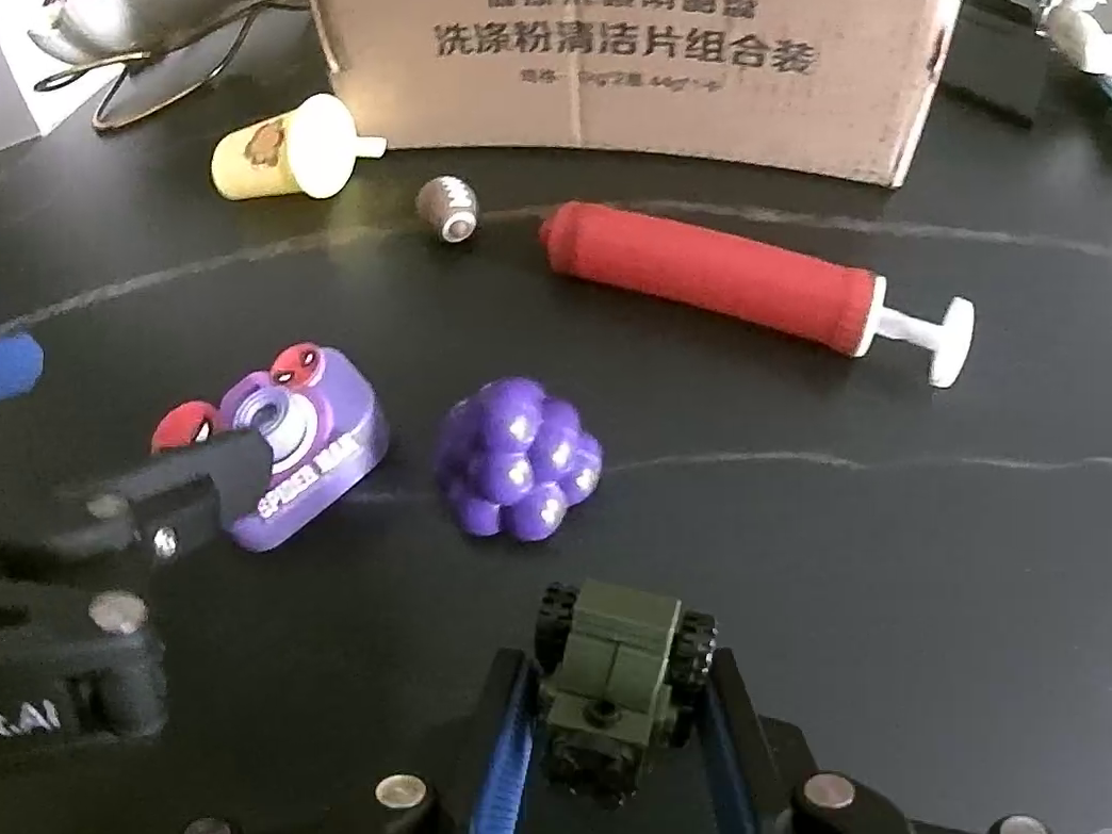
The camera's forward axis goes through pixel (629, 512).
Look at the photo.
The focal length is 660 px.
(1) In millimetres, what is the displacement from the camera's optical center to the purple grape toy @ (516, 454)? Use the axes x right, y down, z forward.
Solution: -22, -9, 142
